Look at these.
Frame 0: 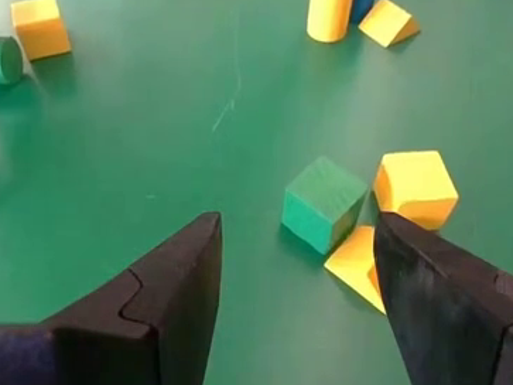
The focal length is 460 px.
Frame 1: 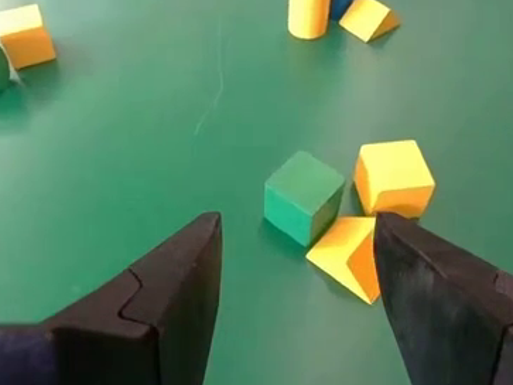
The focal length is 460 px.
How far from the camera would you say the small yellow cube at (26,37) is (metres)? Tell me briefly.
The camera is separated from the small yellow cube at (26,37) by 0.320 meters.
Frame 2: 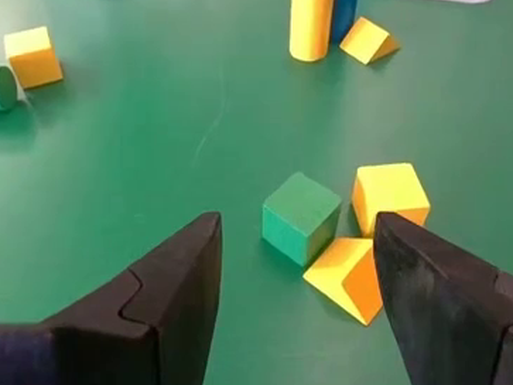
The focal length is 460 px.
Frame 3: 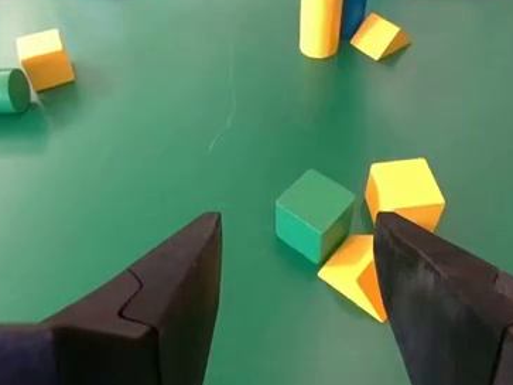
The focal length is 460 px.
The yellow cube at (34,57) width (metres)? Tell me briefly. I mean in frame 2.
To grasp the yellow cube at (34,57), the gripper must open about 0.033 meters.
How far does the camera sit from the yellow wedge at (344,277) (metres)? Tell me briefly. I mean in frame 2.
The yellow wedge at (344,277) appears at a camera distance of 0.214 meters.
